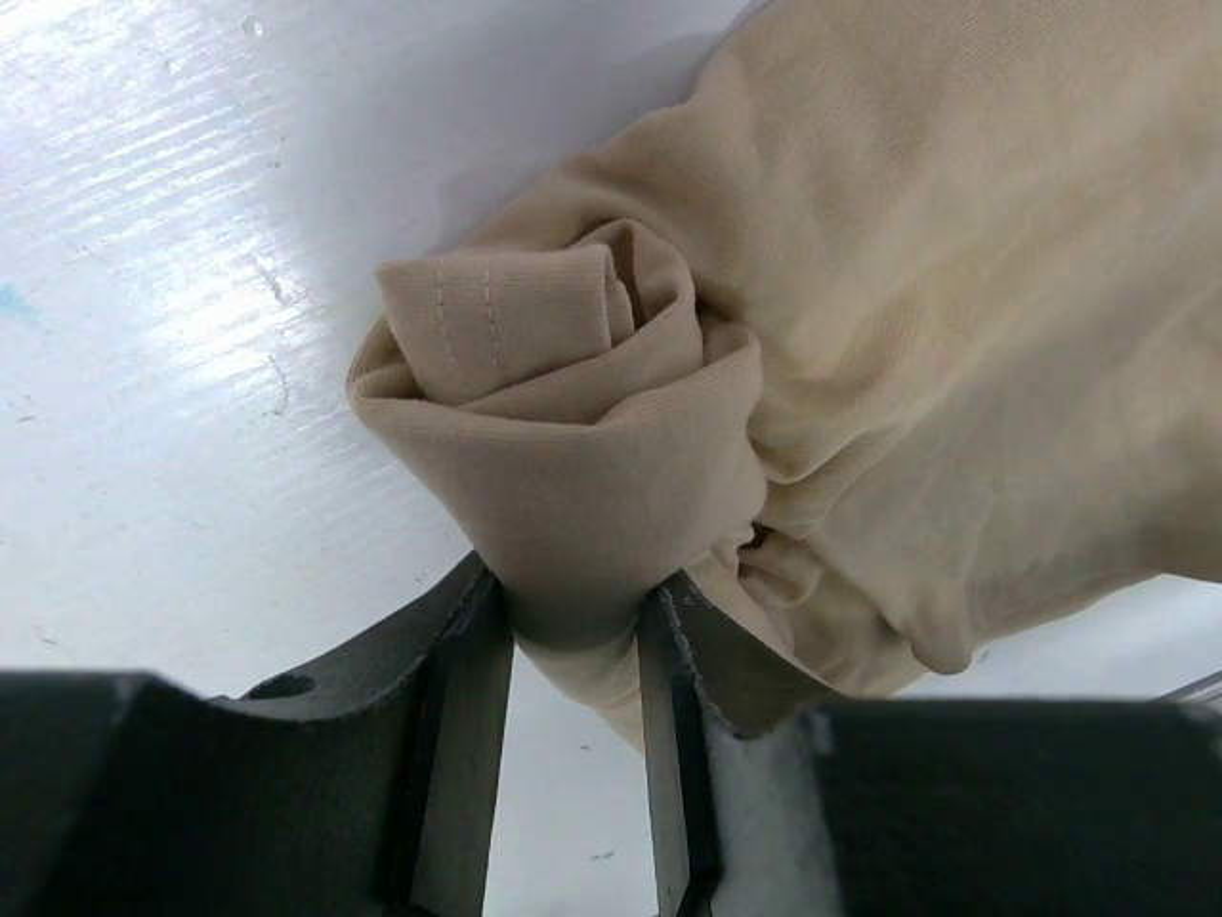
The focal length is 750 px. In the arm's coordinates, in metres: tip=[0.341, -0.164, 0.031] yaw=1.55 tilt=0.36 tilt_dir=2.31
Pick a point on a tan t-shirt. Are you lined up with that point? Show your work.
Tan t-shirt: at (850, 344)
Spot straight below the gripper: (578, 552)
Offset right in the picture ≈ 0.063 m
Offset up in the picture ≈ 0.029 m
Picture right, in the arm's axes = (cos(yaw), sin(yaw)) = (cos(1.55), sin(1.55)) = (0.021, 1.000)
Picture up, in the arm's axes = (-sin(yaw), cos(yaw)) = (-1.000, 0.021)
Move = offset right × picture right + offset up × picture up = 0.063 × (0.021, 1.000) + 0.029 × (-1.000, 0.021) = (-0.028, 0.064) m
New position = tip + move = (0.341, -0.164) + (-0.028, 0.064) = (0.313, -0.100) m
Distance to move = √((-0.028)² + 0.064²) = 0.070 m
Lined up (within 0.02 m)? 0.070 ≥ 0.02, so no
